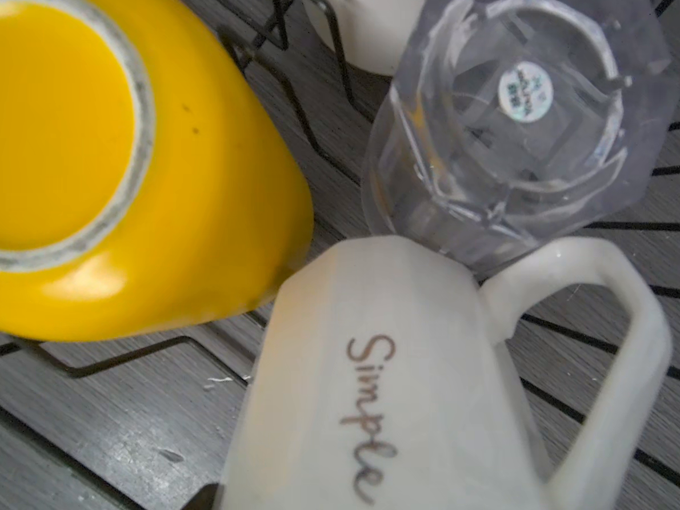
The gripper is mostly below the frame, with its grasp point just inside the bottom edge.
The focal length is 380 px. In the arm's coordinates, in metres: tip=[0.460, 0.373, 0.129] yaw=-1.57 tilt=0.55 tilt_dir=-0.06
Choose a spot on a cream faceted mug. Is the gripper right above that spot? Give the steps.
Cream faceted mug: at (385, 442)
Going straight down, the gripper lands at: (385, 405)
Gap right in the image ≈ -0.003 m
Gap up in the image ≈ 0.024 m (as if seen from straight overhead; perspective puts the point's pixel below the landing spot)
Image right, in the arm's axes = (cos(yaw), sin(yaw)) = (cos(-1.57), sin(-1.57)) = (0.001, -1.000)
Image up, in the arm's axes = (-sin(yaw), cos(yaw)) = (1.000, 0.001)
Move = gap right × image right + gap up × image up = -0.003 × (0.001, -1.000) + 0.024 × (1.000, 0.001) = (0.024, 0.003) m
Goal = tip + move = (0.460, 0.373) + (0.024, 0.003) = (0.484, 0.376) m
Length of the move = √(0.024² + 0.003²) = 0.024 m
Lined up (within 0.02 m)? 0.024 ≥ 0.02, so no
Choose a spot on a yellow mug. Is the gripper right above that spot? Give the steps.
Yellow mug: at (40, 139)
Going straight down, the gripper lands at: (385, 405)
Gap right in the image ≈ -0.065 m
Gap up in the image ≈ 0.072 m
Image right, in the arm's axes = (cos(yaw), sin(yaw)) = (cos(-1.57), sin(-1.57)) = (0.001, -1.000)
Image up, in the arm's axes = (-sin(yaw), cos(yaw)) = (1.000, 0.001)
Move = gap right × image right + gap up × image up = -0.065 × (0.001, -1.000) + 0.072 × (1.000, 0.001) = (0.072, 0.065) m
Goal = tip + move = (0.460, 0.373) + (0.072, 0.065) = (0.532, 0.438) m
Length of the move = √(0.072² + 0.065²) = 0.097 m
Lined up (within 0.02 m)? 0.097 ≥ 0.02, so no
